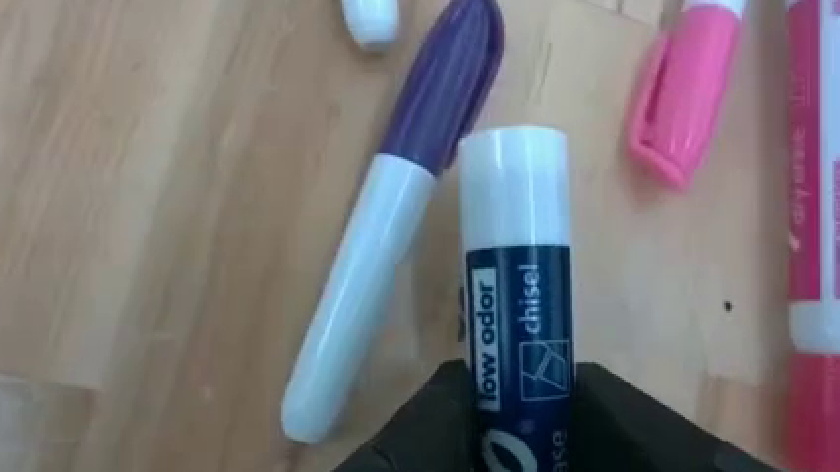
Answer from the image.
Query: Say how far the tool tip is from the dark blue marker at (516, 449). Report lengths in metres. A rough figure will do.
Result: 0.02 metres, roughly.
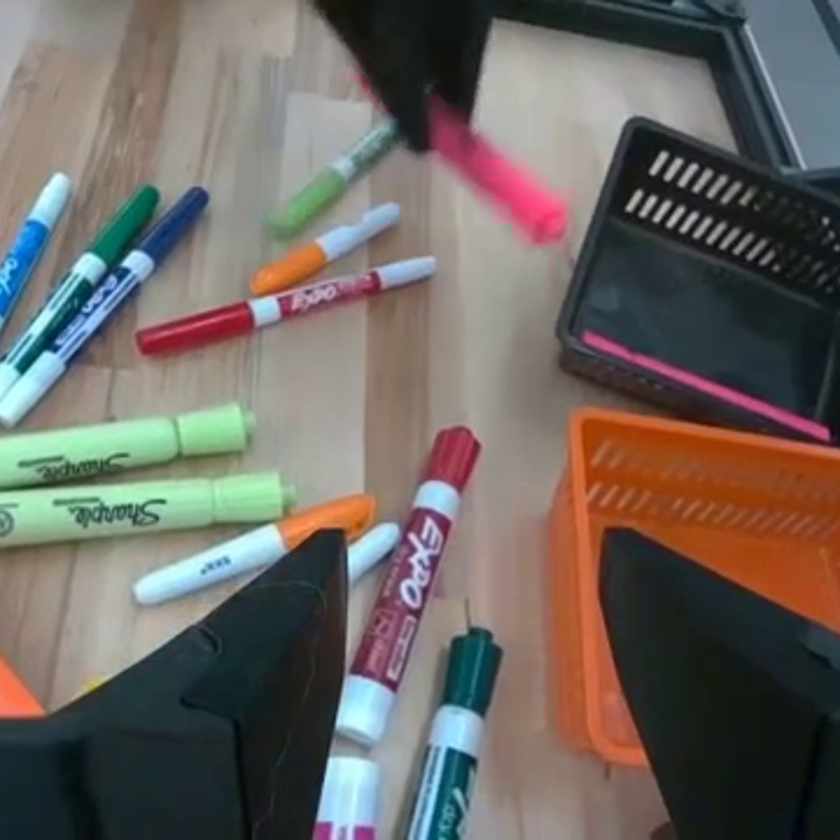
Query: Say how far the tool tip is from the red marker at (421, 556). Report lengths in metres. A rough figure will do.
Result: 0.16 metres, roughly.
